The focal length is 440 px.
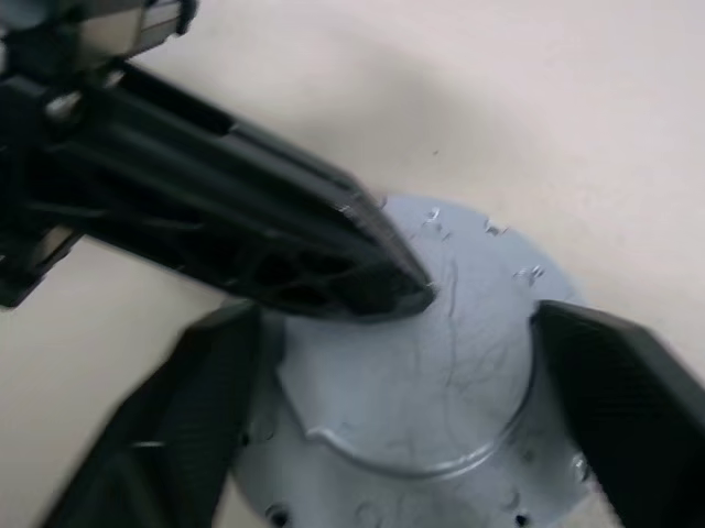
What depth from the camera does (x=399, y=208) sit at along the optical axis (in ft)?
0.375

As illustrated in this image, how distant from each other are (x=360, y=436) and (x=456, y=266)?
4.5cm

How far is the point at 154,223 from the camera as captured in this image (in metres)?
0.069

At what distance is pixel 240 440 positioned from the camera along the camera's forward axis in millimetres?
83

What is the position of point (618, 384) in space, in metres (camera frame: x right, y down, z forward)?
(0.043, 0.019, 0.068)

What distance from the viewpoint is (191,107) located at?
7.7cm

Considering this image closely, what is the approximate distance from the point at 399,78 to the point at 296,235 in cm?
14.7

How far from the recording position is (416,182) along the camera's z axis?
164mm

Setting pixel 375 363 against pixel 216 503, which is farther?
pixel 375 363

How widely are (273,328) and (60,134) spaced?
5.2 centimetres

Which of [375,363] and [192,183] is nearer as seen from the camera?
[192,183]

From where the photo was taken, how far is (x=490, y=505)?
3.07 inches

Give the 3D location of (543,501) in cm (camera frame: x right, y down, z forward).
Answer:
(3.6, 4.3, 7.9)

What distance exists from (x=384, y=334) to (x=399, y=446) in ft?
0.073

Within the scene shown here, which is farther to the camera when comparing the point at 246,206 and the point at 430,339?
the point at 430,339

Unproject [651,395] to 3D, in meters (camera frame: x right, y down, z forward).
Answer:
(0.044, 0.019, 0.062)

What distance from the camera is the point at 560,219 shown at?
156 mm

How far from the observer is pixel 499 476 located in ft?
0.264

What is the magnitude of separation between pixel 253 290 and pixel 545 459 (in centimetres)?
6.3

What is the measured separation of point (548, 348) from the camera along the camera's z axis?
0.290 ft

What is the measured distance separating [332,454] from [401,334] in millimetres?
27
